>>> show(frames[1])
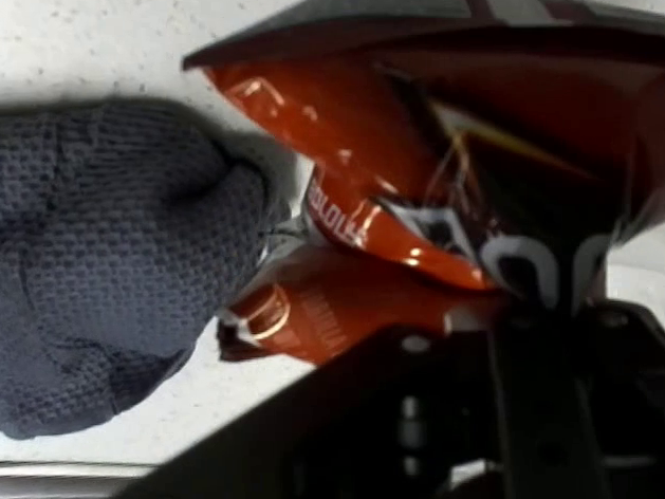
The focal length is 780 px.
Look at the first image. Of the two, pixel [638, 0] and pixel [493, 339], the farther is pixel [638, 0].
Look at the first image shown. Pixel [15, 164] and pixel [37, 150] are 0.01 m apart.
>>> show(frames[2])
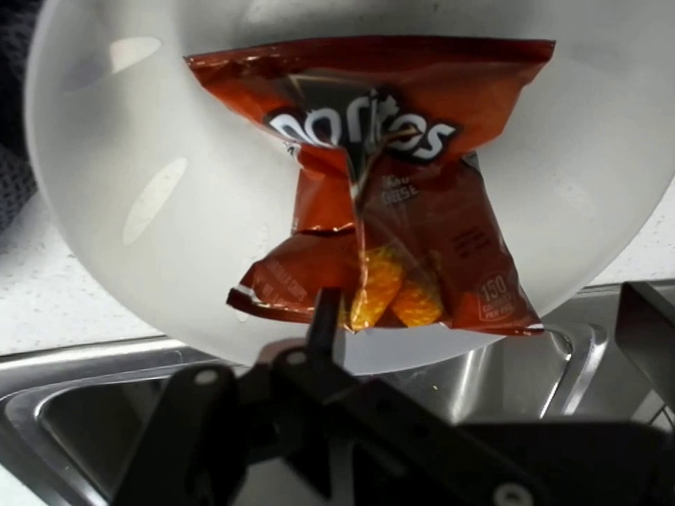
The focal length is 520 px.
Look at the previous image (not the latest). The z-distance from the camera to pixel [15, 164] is 0.29 m.
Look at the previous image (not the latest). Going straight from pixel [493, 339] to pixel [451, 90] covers 0.04 m.
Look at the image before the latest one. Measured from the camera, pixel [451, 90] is 0.13 m away.
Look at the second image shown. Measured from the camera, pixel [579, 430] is 0.09 m away.
